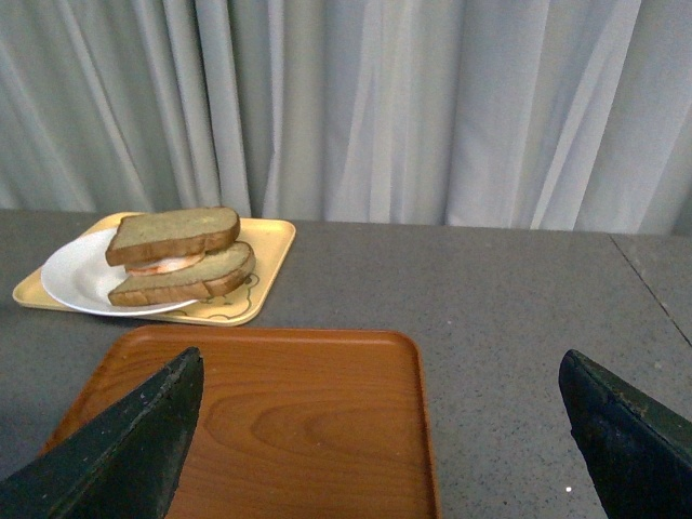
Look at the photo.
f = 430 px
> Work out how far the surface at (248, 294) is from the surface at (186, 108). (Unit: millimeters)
280 mm
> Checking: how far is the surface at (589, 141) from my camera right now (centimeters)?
53.6 cm
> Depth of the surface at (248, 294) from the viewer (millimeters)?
514 mm
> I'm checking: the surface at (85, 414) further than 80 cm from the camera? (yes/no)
No
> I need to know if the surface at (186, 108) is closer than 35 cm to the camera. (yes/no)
No
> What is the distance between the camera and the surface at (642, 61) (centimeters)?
48.5 cm
